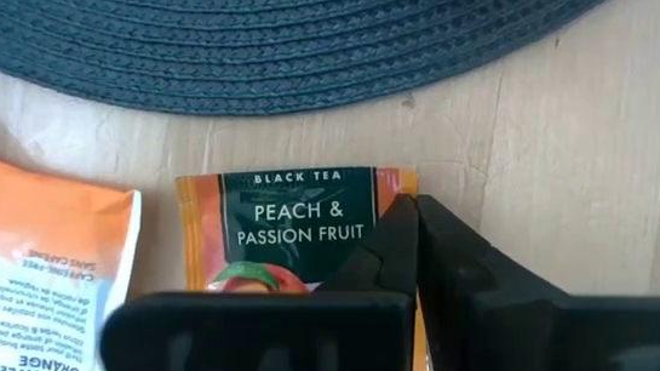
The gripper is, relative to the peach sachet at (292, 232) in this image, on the right.
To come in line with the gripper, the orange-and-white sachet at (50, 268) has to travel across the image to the right.
